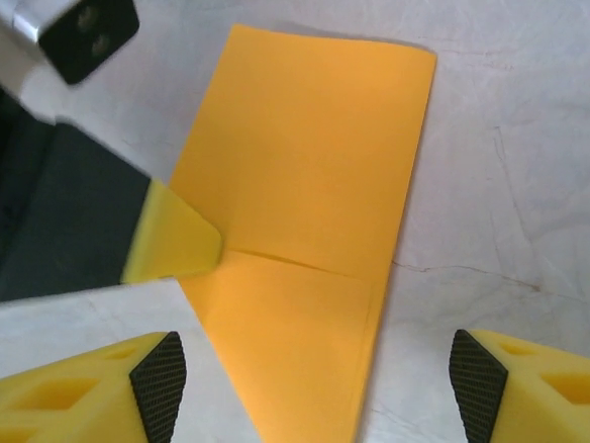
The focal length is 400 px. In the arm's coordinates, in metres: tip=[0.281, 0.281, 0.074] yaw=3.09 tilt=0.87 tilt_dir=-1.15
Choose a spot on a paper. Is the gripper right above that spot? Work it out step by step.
Paper: at (296, 162)
Spot straight below the gripper: (400, 339)
Error right in the image ≈ -0.037 m
Error up in the image ≈ 0.074 m
Image right, in the arm's axes = (cos(yaw), sin(yaw)) = (cos(3.09), sin(3.09)) = (-0.999, 0.052)
Image up, in the arm's axes = (-sin(yaw), cos(yaw)) = (-0.052, -0.999)
Move = error right · image right + error up · image up = -0.037 · (-0.999, 0.052) + 0.074 · (-0.052, -0.999) = (0.033, -0.076) m
Target = tip + move = (0.281, 0.281) + (0.033, -0.076) = (0.314, 0.205) m
Distance to move = √(0.033² + (-0.076)²) = 0.083 m
Lined up (within 0.02 m)? 0.083 ≥ 0.02, so no
